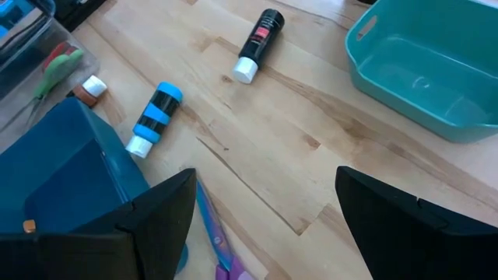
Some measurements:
To bring the purple scissors over to the black bottle at pixel <270, 23>, does the robot need to move it down or up in the image?
=> up
Which way across the photo must the blue paint bottle at pixel <165, 101> be dragged so that it reaches the black bottle at pixel <270, 23>? Answer right or left.
=> right
Which way do we move the purple scissors to line it up with the gripper, right or left in the photo?
=> right
Take the blue paint bottle at pixel <165, 101> as the reference point: in the frame, is the black bottle at pixel <270, 23> up or down from it?
=> up
